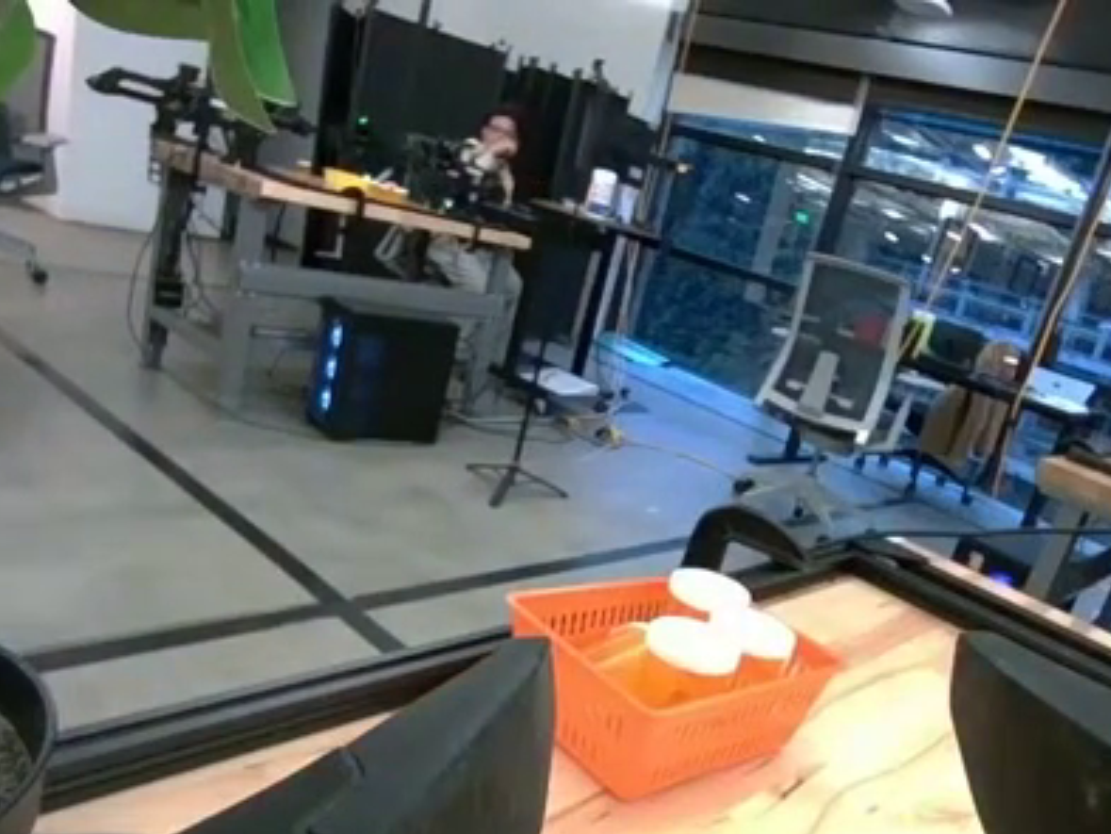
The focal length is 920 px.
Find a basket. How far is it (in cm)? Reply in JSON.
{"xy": [645, 747], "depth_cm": 39.2}
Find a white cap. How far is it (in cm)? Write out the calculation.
Location: (688, 640)
Edge pixels: (649, 635), (739, 658)
Apparent span = √((739 - 649)² + (658 - 635)²) = 93 px
True span ≈ 4.4 cm
Depth = focal length · true span / apparent span = 920 · 4.4 / 93 = 43.5 cm
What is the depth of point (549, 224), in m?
3.867
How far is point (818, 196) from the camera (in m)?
4.608
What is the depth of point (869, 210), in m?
4.486
